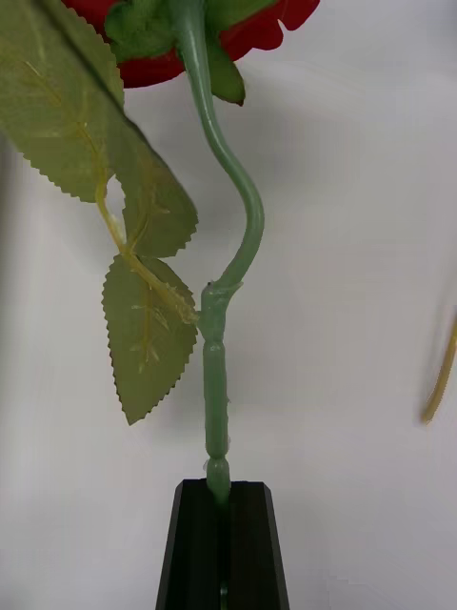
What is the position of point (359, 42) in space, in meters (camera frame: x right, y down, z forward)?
(0.067, -0.133, 0.186)

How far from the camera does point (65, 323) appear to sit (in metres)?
0.165

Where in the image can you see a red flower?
(249, 220)

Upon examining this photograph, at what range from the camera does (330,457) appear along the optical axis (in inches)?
6.75

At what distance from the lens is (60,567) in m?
0.158

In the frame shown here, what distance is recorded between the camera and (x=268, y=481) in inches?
6.62

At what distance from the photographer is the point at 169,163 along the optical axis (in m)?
0.174

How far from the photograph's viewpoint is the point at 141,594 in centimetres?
16.0

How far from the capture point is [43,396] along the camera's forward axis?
0.162 metres

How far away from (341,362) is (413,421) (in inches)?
1.78

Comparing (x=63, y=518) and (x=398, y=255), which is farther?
(x=398, y=255)

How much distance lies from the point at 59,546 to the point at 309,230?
0.588 feet

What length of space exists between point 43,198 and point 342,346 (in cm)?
15.3

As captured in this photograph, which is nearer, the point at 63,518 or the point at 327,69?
the point at 63,518

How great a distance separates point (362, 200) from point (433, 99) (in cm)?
6.7

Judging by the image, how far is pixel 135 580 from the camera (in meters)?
0.160

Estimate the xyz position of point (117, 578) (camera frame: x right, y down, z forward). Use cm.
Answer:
(-4.7, 11.8, 16.0)
